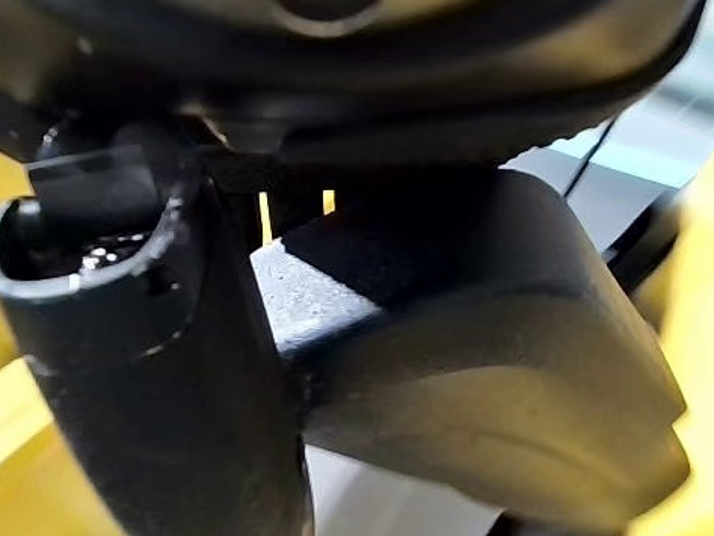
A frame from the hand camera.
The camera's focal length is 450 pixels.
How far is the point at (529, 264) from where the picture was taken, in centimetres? Estimated at 9.9 cm.
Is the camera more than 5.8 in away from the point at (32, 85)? No.
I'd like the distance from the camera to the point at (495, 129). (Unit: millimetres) Looks like 75 mm.
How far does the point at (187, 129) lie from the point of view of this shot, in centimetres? About 6.9 cm.
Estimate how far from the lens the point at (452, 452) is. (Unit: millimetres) That's 116 mm.
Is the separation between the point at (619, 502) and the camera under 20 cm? Yes.
